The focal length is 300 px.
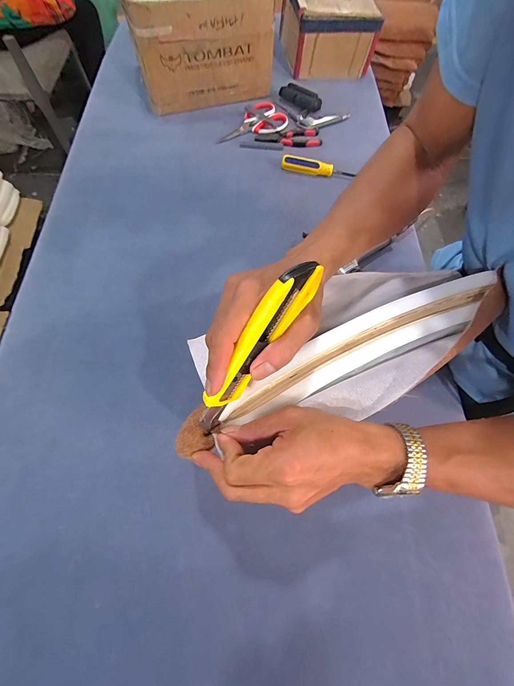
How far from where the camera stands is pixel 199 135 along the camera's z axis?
28.55 inches

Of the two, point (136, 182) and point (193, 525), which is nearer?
point (193, 525)

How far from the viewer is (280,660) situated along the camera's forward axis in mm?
358

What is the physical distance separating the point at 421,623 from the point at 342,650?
10.6 centimetres

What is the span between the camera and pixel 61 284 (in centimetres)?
54.4

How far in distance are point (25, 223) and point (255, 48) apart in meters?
1.350

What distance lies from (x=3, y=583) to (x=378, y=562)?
1.545ft

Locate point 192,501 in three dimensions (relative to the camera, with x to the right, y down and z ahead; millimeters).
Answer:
(-90, 221, 423)

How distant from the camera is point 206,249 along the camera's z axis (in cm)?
58.9

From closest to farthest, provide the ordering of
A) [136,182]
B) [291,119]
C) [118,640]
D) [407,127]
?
[407,127]
[118,640]
[136,182]
[291,119]

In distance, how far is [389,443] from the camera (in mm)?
245

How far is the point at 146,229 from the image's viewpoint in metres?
0.606

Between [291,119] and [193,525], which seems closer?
[193,525]

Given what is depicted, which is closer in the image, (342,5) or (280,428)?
(280,428)

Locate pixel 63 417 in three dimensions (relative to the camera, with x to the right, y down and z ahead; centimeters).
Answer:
(-28.9, 11.0, 45.2)

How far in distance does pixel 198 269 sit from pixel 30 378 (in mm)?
330

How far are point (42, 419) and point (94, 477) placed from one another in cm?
12.2

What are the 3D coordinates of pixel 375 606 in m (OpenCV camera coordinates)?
(0.148, 0.329, 0.378)

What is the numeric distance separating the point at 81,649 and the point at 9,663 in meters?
0.078

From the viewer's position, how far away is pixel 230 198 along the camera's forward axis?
653 mm

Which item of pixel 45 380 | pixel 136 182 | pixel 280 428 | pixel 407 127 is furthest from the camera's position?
pixel 136 182

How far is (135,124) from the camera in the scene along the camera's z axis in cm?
73.9

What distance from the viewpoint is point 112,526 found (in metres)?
0.404
